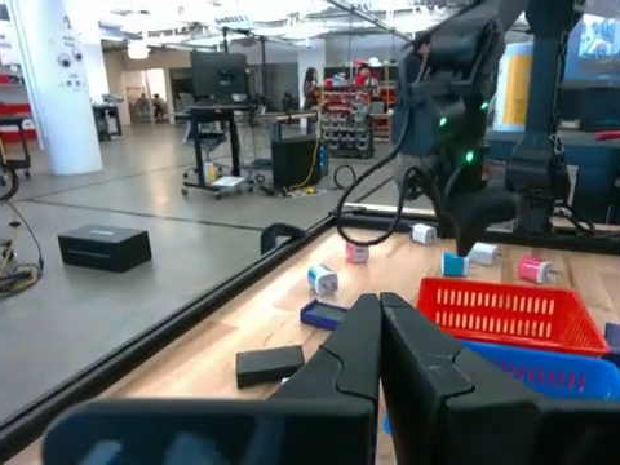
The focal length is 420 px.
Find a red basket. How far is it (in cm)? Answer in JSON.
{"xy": [516, 315], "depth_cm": 43.7}
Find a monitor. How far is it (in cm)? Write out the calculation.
Position in the image: (217, 69)
Edges: (193, 76), (246, 76)
Apparent span = 246 - 193 = 53 px
Actual span ~ 46.3 cm
Distance = focal length * actual span / apparent span = 420 * 46.3 / 53 = 366.9 cm
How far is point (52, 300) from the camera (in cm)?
229.2
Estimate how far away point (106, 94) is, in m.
5.208
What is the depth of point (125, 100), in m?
5.414
